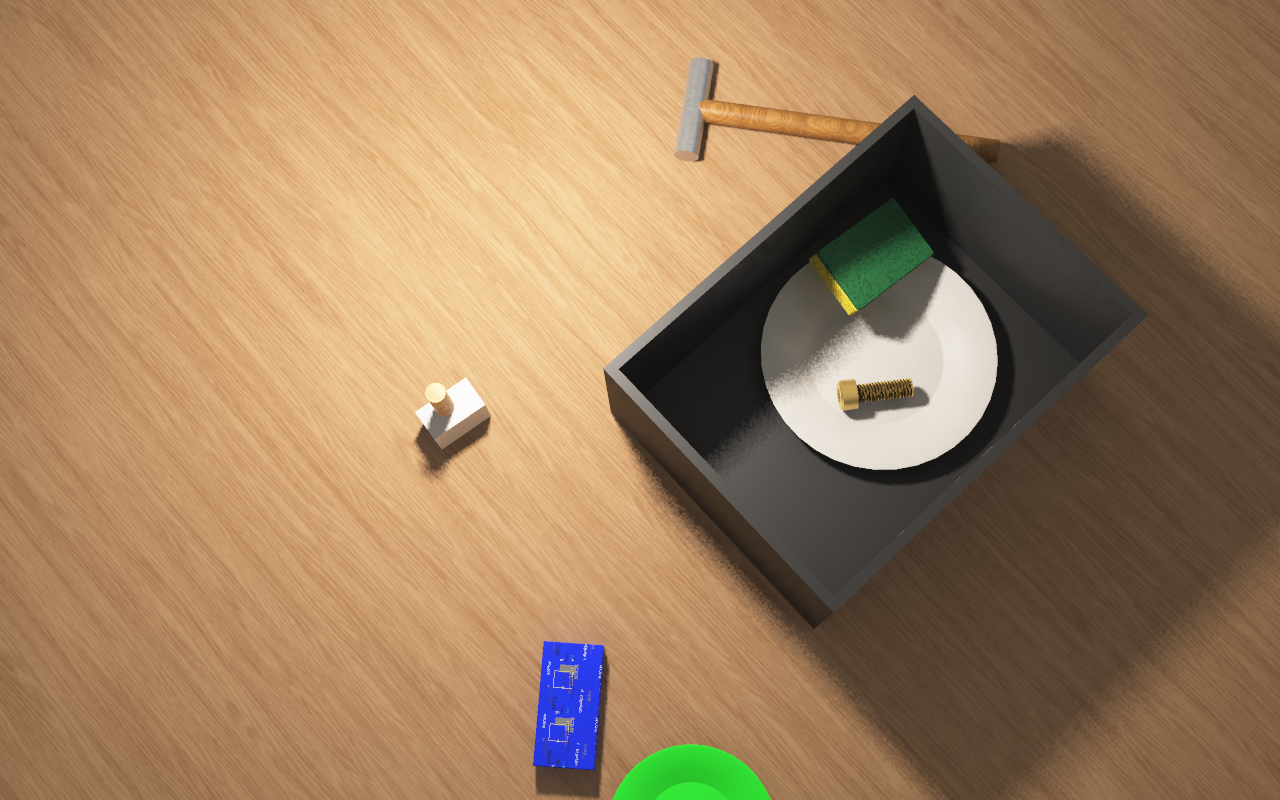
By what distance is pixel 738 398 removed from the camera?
141.3 cm

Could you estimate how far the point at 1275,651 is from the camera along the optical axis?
52.88 inches

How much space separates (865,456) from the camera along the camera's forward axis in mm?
1377

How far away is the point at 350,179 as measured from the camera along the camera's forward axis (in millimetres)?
1484

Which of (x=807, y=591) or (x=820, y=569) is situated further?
(x=820, y=569)

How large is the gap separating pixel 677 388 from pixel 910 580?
0.998 ft

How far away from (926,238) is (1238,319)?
1.088 feet

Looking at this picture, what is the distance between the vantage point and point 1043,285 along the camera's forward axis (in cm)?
135.5

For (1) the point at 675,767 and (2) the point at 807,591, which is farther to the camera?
(1) the point at 675,767

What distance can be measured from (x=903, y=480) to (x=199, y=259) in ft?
2.548

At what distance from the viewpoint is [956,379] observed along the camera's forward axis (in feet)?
4.607

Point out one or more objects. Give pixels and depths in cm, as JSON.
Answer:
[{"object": "block", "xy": [460, 417], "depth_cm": 136.8}, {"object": "sponge", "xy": [871, 256], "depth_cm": 137.8}]

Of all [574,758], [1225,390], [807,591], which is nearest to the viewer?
[807,591]

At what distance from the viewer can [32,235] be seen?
4.843 ft

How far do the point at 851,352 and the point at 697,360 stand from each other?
0.523ft

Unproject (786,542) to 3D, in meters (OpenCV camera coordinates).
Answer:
(0.147, 0.143, 1.376)

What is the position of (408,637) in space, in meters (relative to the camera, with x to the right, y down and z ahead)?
(-0.230, 0.236, 1.363)

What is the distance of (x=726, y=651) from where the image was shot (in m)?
1.354
